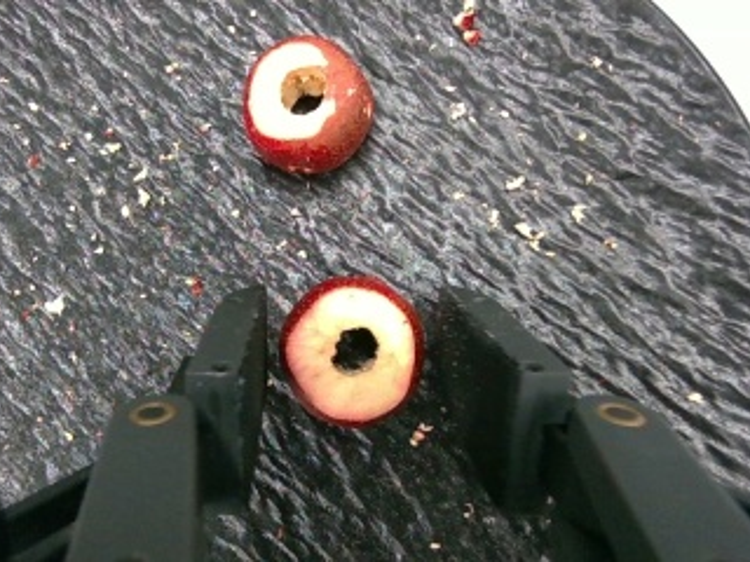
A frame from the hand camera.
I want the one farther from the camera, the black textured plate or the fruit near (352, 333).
The black textured plate
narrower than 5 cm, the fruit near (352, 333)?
Yes
